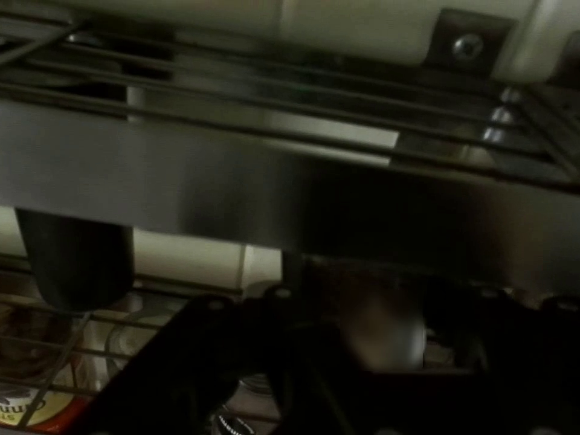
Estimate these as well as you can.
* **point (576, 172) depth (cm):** 11.0
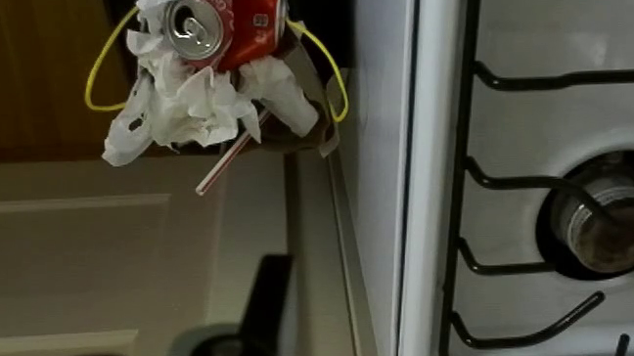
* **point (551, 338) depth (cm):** 49.8
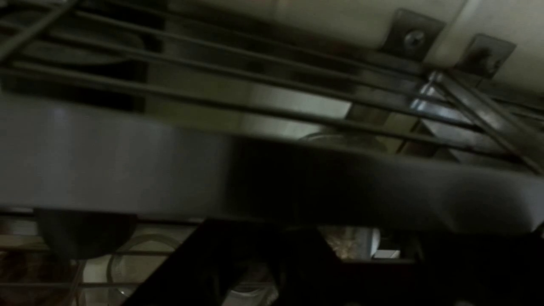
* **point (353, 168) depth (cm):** 7.0
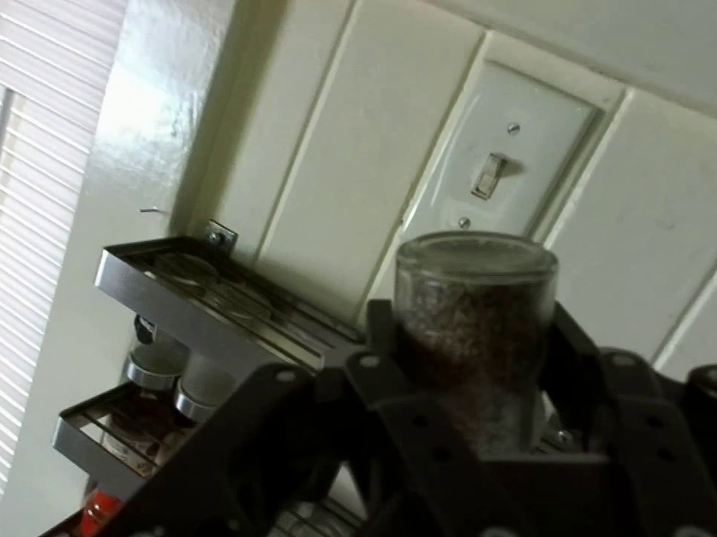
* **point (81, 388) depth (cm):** 44.3
